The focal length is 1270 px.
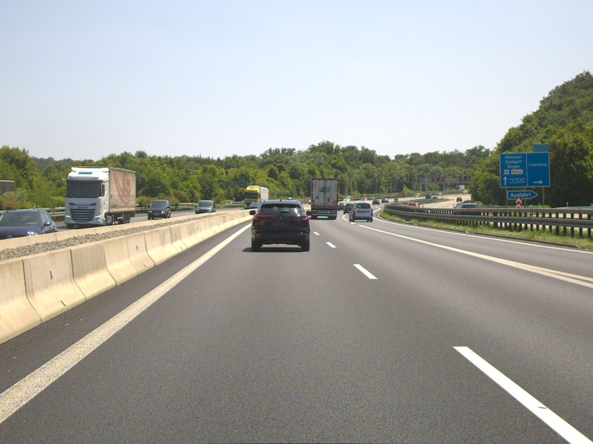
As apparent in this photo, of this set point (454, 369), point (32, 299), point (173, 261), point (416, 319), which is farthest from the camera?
point (173, 261)

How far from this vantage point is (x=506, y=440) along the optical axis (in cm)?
825

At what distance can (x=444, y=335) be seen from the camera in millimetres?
14907

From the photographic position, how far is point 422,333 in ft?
49.4

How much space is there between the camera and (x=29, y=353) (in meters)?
12.8

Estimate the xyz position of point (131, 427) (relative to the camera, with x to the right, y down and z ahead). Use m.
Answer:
(-1.12, 1.39, 8.62)

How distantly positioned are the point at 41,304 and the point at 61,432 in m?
7.32

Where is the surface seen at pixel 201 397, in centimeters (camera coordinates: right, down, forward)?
(-75, 136, 994)

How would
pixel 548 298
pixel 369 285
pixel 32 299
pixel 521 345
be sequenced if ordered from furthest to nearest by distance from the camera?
pixel 369 285
pixel 548 298
pixel 32 299
pixel 521 345

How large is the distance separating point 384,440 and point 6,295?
6.93m

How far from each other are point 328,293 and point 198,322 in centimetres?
553

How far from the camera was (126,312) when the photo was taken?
1753 centimetres

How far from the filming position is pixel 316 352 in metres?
13.0

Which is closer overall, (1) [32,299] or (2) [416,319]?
(1) [32,299]

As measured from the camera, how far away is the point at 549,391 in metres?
10.4

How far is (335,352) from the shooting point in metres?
13.0

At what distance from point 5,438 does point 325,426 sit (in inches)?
86.7

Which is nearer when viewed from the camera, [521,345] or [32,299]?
[521,345]

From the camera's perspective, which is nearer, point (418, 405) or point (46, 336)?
point (418, 405)

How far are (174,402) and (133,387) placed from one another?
918mm

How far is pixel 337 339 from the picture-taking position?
46.7ft

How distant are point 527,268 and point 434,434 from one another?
21512 millimetres

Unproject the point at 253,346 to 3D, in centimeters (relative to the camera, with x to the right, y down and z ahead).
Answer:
(-46, 134, 1370)
